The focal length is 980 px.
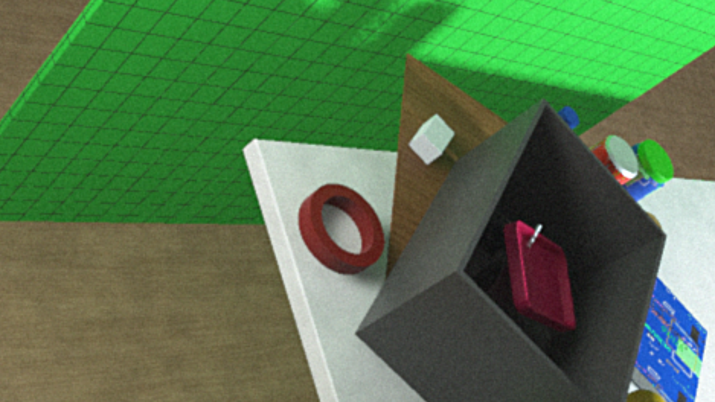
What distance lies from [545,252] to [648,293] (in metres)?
0.143

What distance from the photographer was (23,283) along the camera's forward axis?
6.161 ft

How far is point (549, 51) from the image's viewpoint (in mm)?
1953

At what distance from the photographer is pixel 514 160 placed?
116.4 centimetres

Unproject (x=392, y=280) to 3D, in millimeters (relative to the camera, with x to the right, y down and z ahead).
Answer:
(42, 94, 1155)

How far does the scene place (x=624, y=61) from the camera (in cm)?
210.6

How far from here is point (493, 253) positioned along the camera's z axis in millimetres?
1326

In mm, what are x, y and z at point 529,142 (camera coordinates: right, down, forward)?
(232, -79, 1318)

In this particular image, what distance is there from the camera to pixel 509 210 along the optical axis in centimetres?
139.2

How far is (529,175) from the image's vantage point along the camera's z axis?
1347 millimetres

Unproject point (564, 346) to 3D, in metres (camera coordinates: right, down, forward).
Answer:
(0.276, 0.193, 1.284)

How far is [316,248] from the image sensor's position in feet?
3.673

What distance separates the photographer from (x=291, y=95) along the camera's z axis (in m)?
1.804
